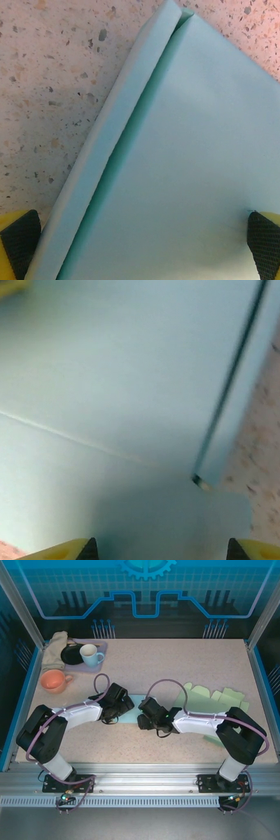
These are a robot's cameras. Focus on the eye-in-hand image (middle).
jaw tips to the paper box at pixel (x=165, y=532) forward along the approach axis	0.5 centimeters.
